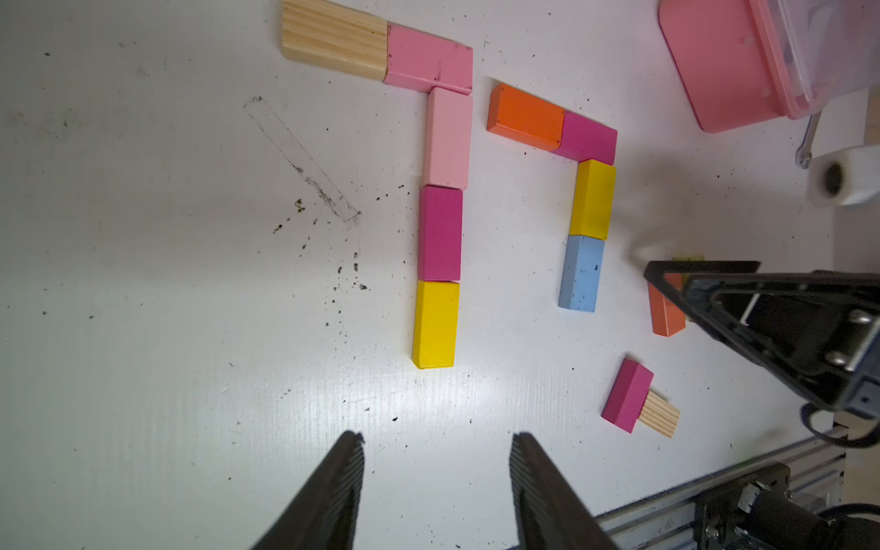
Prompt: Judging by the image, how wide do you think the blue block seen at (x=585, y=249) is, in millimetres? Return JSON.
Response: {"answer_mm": 32}

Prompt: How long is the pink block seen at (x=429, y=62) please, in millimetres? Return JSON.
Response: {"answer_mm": 58}

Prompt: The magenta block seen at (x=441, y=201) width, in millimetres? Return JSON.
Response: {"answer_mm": 30}

